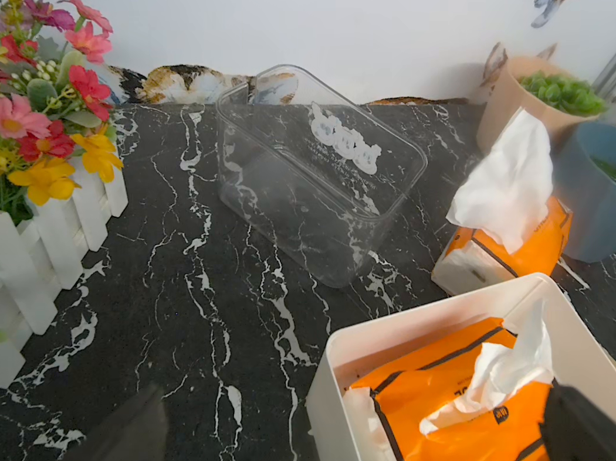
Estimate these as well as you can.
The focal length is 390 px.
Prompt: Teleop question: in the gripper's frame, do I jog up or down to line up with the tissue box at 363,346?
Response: down

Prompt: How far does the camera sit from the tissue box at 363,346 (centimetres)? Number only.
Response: 27.6

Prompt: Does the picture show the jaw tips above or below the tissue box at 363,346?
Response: below

